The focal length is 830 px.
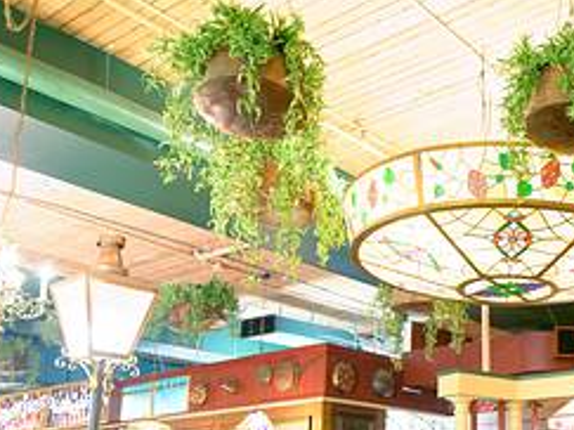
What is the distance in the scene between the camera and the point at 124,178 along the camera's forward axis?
6.25 meters

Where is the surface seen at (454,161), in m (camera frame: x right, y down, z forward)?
(0.56, -0.17, 2.70)

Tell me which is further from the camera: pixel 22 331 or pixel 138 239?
pixel 22 331

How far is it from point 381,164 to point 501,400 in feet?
22.6

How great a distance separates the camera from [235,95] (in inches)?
143

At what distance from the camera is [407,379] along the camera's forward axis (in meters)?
11.4

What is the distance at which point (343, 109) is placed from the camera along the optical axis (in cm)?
626

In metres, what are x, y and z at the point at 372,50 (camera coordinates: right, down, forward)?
(0.58, -1.05, 5.49)

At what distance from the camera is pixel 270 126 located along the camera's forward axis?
3.77m

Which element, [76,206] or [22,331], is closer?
[76,206]

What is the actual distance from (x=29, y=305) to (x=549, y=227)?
7.70m

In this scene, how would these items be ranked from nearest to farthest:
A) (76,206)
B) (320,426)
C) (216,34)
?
(216,34)
(76,206)
(320,426)

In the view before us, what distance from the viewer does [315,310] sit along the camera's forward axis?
1216cm

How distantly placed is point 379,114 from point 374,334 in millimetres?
5757

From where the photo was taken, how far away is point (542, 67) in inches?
122

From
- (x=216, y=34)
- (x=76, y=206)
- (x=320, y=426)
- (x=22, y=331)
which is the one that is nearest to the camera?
(x=216, y=34)

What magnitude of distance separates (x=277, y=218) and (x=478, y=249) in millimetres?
2000

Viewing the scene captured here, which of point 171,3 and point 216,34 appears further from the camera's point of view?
point 171,3

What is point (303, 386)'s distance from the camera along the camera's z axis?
423 inches

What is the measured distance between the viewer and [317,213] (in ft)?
16.4

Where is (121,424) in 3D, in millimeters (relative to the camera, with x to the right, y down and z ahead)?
(-2582, 3398, 13748)

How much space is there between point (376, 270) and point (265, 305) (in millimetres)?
9265

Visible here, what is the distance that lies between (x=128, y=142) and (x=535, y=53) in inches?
138
